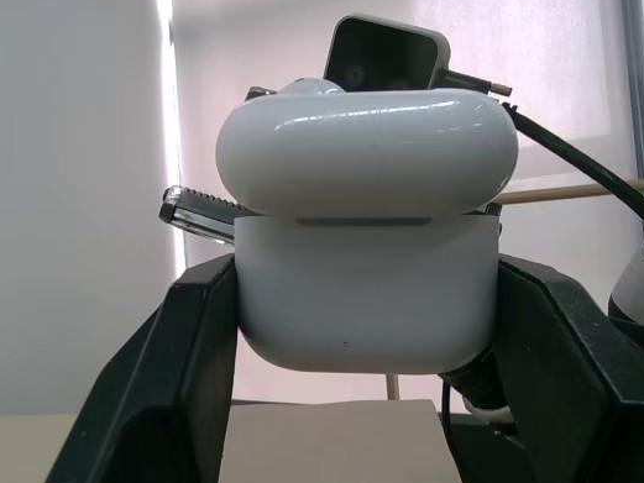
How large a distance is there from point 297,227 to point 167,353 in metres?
0.033

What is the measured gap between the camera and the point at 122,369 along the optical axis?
0.208 ft

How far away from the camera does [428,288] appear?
86mm

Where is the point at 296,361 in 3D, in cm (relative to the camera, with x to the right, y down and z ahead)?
(-0.5, 2.2, 9.0)

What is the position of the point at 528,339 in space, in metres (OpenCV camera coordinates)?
(0.033, 0.016, 0.079)

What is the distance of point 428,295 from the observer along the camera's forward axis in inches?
3.39

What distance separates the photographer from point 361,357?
0.288ft

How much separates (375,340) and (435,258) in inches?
0.71

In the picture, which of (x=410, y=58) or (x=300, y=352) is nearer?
(x=300, y=352)

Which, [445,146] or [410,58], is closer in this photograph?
[445,146]

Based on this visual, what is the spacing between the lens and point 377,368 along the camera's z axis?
3.51 inches

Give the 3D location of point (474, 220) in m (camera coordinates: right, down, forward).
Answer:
(0.027, -0.004, 0.086)

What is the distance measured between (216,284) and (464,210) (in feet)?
0.142

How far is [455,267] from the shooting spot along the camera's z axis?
0.086 metres

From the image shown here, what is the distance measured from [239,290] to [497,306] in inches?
1.91

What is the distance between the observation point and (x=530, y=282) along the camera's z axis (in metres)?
0.079

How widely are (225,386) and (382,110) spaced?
0.179ft

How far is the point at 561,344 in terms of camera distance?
67 millimetres

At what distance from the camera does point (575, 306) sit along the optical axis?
71mm

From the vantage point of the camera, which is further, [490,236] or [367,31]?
[367,31]
